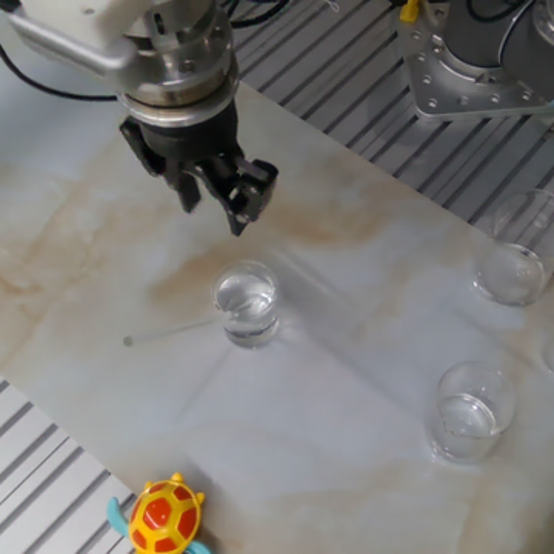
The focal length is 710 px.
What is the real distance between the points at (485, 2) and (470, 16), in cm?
3.3
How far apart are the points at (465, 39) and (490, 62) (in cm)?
4.8
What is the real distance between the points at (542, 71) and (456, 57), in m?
0.156
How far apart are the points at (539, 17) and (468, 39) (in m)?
0.130
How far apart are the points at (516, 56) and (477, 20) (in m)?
0.072
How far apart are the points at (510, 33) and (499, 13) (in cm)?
3.0
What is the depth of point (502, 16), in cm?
90.5
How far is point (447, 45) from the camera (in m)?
1.011
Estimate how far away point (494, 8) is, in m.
0.907
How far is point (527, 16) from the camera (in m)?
0.889
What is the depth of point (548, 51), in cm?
85.3
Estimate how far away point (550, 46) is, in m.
0.846
